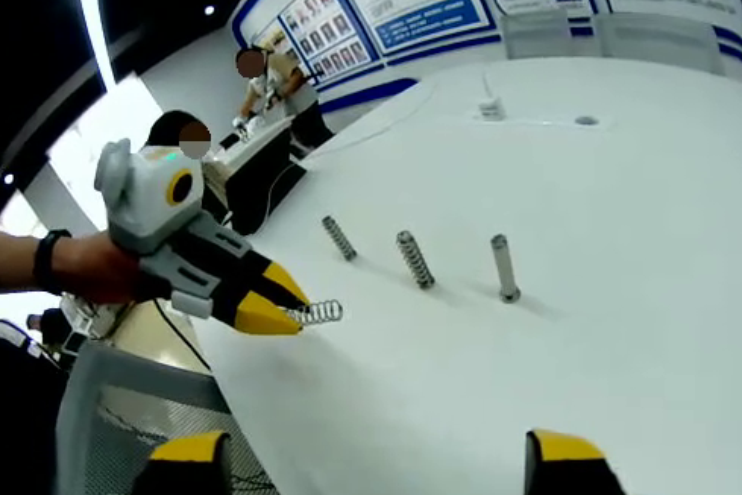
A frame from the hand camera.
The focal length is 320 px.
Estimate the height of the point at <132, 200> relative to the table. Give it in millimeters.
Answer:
Its height is 204 millimetres.
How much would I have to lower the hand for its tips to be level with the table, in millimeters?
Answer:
The drop is 78 millimetres.
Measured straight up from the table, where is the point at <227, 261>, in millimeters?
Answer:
Its height is 116 millimetres.
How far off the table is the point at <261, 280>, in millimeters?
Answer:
It's 92 millimetres up.
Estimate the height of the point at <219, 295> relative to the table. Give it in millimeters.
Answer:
Its height is 113 millimetres.
